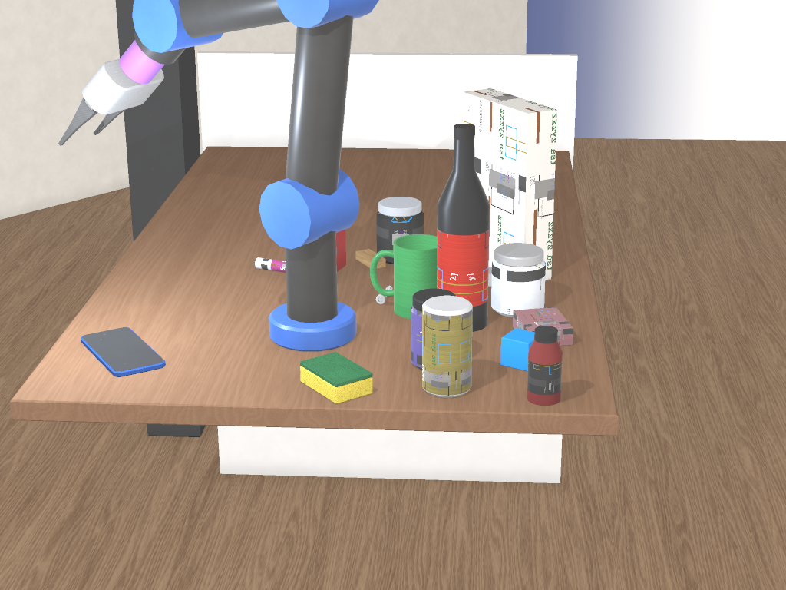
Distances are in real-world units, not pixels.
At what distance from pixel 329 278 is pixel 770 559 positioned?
147.1 centimetres

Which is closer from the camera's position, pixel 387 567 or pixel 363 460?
pixel 387 567

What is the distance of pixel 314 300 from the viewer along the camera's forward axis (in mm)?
1993

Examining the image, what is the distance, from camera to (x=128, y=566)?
298.7 cm

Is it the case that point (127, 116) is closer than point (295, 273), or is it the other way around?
point (295, 273)

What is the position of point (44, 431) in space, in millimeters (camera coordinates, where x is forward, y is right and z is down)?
(3604, -898, 351)

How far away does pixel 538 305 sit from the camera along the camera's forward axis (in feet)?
6.936

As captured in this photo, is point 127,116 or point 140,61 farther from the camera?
point 127,116

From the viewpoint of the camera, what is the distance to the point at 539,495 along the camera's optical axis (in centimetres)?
326.8

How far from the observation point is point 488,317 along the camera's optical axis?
211.6 centimetres

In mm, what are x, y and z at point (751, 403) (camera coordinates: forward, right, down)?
(3737, 957, 290)

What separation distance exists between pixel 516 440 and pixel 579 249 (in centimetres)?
97.5

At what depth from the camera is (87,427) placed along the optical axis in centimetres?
362.3

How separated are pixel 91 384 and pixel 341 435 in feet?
4.830

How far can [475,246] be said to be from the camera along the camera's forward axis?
2.016 meters

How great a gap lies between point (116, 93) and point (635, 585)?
1510 millimetres

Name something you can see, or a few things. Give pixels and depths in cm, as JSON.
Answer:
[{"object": "bottle", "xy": [544, 367], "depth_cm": 180.2}, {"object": "mug", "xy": [408, 270], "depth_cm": 208.6}]

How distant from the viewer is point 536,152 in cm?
217.9
